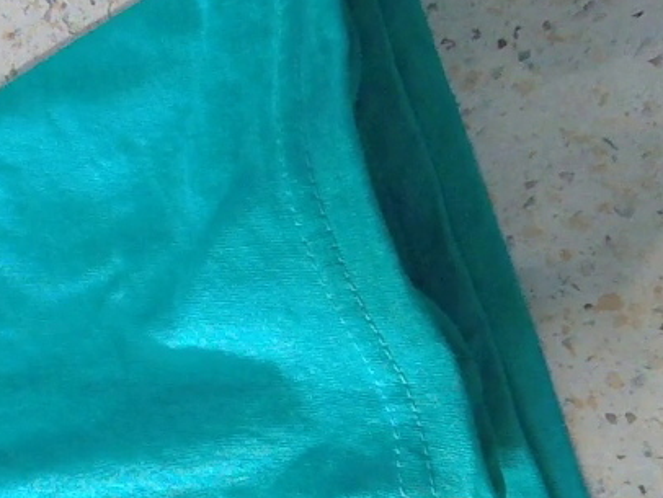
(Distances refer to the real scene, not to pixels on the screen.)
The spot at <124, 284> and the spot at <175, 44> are 2.3 inches apart.
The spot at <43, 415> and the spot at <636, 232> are 6.0 inches apart.
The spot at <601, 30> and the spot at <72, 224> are 5.0 inches apart.
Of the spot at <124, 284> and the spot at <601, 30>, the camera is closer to the spot at <601, 30>.
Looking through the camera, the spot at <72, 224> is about 6.4 inches away.
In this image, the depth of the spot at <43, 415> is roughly 6.7 inches.
